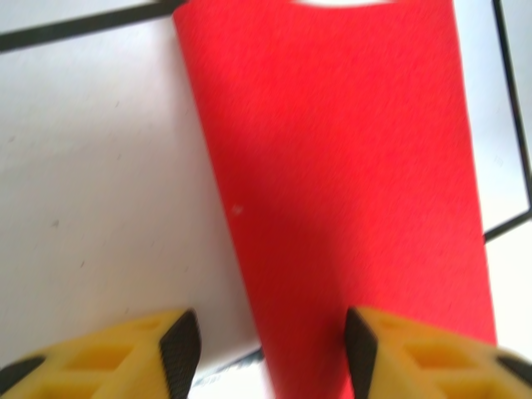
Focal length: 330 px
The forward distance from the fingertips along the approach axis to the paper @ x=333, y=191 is 0.019 m.
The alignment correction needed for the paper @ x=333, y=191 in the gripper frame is 0.019 m to the right and 0.032 m up.
